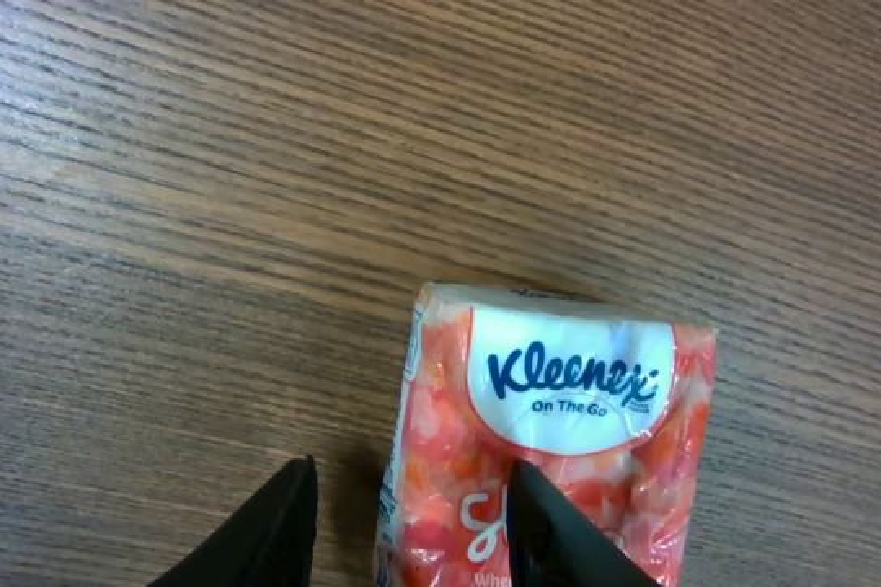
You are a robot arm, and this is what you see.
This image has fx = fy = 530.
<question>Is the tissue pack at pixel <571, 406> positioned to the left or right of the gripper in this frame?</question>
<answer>Should be right.</answer>
